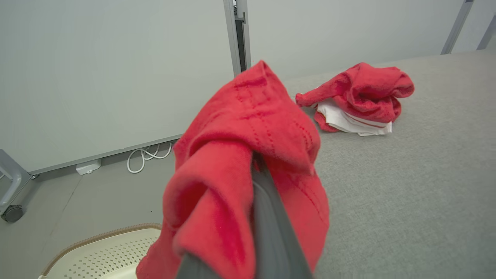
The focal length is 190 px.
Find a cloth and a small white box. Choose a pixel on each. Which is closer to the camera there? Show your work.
Cloth: pixel (364, 89), depth ≈ 25.2 cm
Small white box: pixel (85, 167), depth ≈ 81.1 cm
Compare the depths: 25.2 < 81.1
Answer: cloth
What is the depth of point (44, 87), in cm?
59.0
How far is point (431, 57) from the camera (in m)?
0.55
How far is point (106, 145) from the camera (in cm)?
77.4
